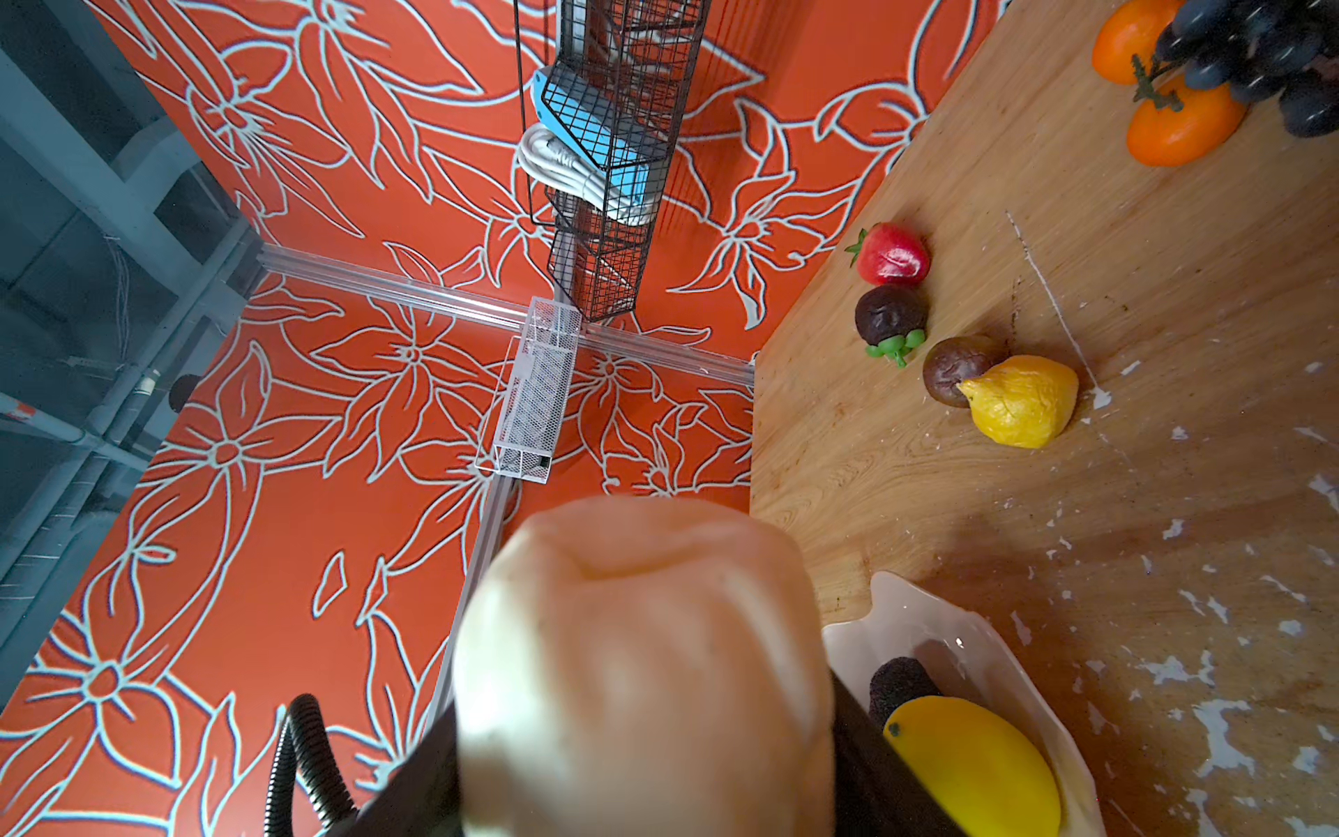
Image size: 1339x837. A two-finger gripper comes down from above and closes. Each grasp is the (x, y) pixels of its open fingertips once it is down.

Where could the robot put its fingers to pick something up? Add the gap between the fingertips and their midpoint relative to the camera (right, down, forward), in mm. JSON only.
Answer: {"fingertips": [[884, 367], [907, 278]], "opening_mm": 81, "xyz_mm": [232, -72, 449]}

